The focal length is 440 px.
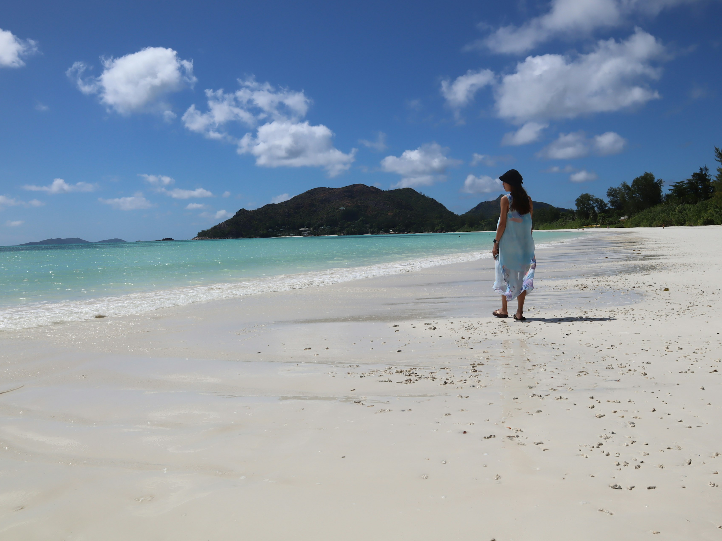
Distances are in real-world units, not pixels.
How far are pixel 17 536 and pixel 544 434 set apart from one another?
2643 mm

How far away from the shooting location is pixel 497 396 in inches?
127

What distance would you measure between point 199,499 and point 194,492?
64 mm

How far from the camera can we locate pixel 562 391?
10.7 feet

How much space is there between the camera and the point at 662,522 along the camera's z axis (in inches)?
68.6

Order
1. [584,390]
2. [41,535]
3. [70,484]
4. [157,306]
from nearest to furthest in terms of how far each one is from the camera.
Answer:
[41,535] < [70,484] < [584,390] < [157,306]

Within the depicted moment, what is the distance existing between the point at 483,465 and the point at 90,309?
28.8 feet

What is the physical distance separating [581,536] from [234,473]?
1661 mm

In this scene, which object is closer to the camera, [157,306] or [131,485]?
[131,485]

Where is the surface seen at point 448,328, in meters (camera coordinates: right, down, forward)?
(1.18, 0.77, 5.80)

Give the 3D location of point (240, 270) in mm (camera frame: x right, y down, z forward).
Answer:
(-4973, 15, 18448)

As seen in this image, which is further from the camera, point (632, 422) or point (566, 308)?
point (566, 308)

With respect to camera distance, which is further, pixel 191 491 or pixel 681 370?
pixel 681 370

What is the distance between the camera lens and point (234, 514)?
78.3 inches

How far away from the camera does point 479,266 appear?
53.0 ft

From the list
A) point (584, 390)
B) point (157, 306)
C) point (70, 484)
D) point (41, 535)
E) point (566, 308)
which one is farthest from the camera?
point (157, 306)

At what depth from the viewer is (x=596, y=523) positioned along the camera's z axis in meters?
1.76

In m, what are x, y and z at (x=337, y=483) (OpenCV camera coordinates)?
(-0.11, 1.06, 2.18)

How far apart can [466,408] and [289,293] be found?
25.7 feet

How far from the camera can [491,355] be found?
4.41 meters

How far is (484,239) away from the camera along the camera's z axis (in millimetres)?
67577

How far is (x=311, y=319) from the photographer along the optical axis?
7.01 meters

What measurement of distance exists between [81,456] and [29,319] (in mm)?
6494
